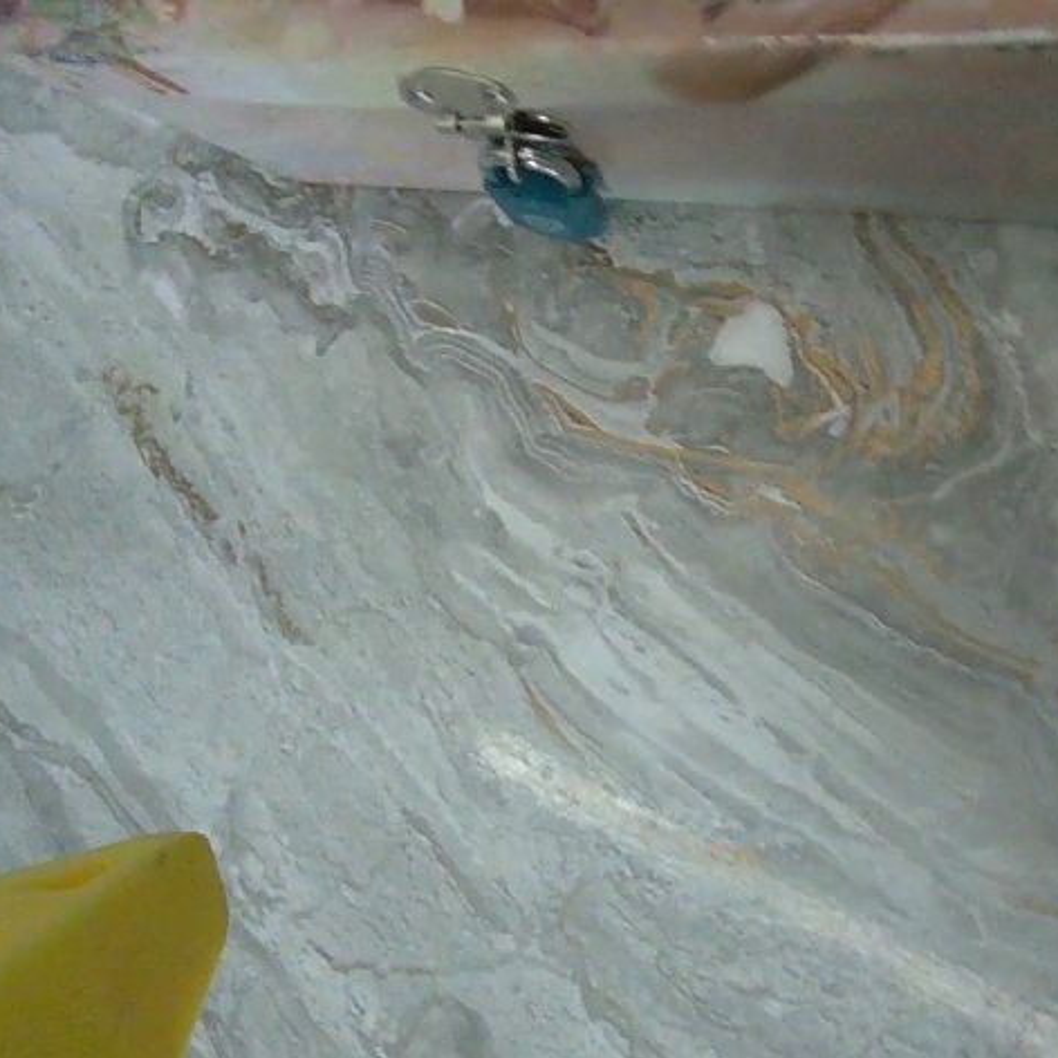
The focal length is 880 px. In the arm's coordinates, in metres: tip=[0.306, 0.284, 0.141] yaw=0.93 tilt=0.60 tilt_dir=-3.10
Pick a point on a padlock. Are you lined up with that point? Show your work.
Padlock: at (543, 196)
Where the gripper would land if lowered vertically: (854, 690)
Offset right in the picture: about -0.055 m
Offset up in the picture: about 0.110 m
Picture right, in the arm's axes = (cos(yaw), sin(yaw)) = (cos(0.93), sin(0.93)) = (0.598, 0.802)
Picture up, in the arm's axes = (-sin(yaw), cos(yaw)) = (-0.802, 0.598)
Move = offset right * picture right + offset up * picture up = -0.055 * (0.598, 0.802) + 0.110 * (-0.802, 0.598) = (-0.121, 0.022) m
Goal = tip + move = (0.306, 0.284) + (-0.121, 0.022) = (0.185, 0.306) m
Distance to move = sqrt((-0.121)^2 + 0.022^2) = 0.123 m
Lined up (within 0.02 m)? 0.123 >= 0.02, so no
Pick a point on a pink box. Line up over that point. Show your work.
Pink box: at (864, 124)
Where the gripper would land if lowered vertically: (854, 690)
Offset right in the picture: about 0.014 m
Offset up in the picture: about 0.104 m
Picture right, in the arm's axes = (cos(yaw), sin(yaw)) = (cos(0.93), sin(0.93)) = (0.598, 0.802)
Picture up, in the arm's axes = (-sin(yaw), cos(yaw)) = (-0.802, 0.598)
Move = offset right * picture right + offset up * picture up = 0.014 * (0.598, 0.802) + 0.104 * (-0.802, 0.598) = (-0.075, 0.073) m
Goal = tip + move = (0.306, 0.284) + (-0.075, 0.073) = (0.231, 0.357) m
Distance to move = sqrt((-0.075)^2 + 0.073^2) = 0.105 m
Lined up to begin with (within 0.02 m)? 0.105 >= 0.02, so no
